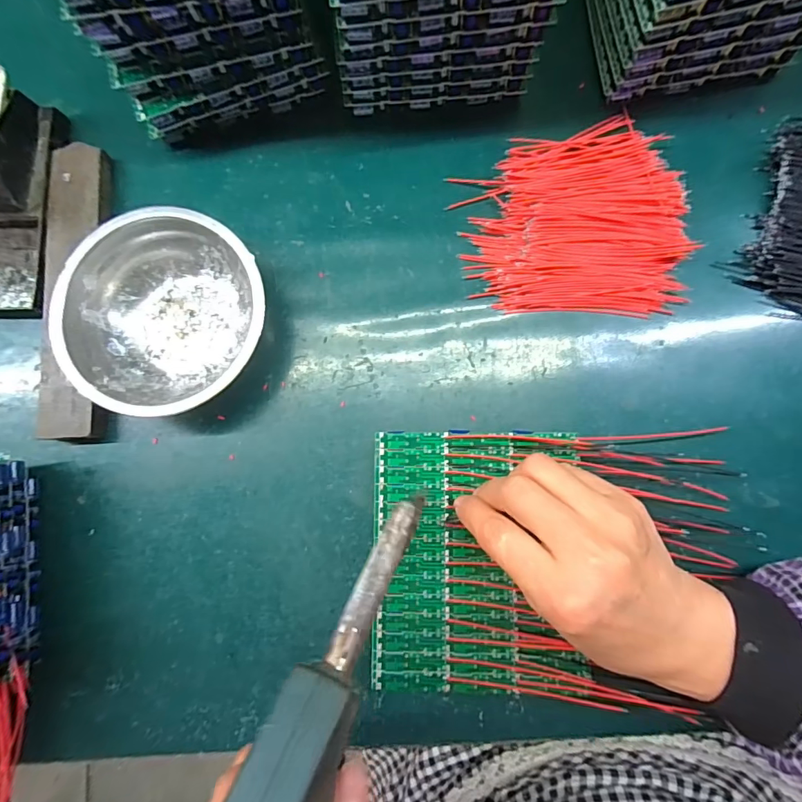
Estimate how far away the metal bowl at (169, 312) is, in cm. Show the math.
Endpoints: (46, 312), (265, 312)
Real span ≈ 14.0 cm
Span in pixels = 265 - 46 = 219 px
Focal length ≈ 460 px
Distance = focal length × real span / span in pixels = 460 × 14.0 / 219 = 29.4 cm
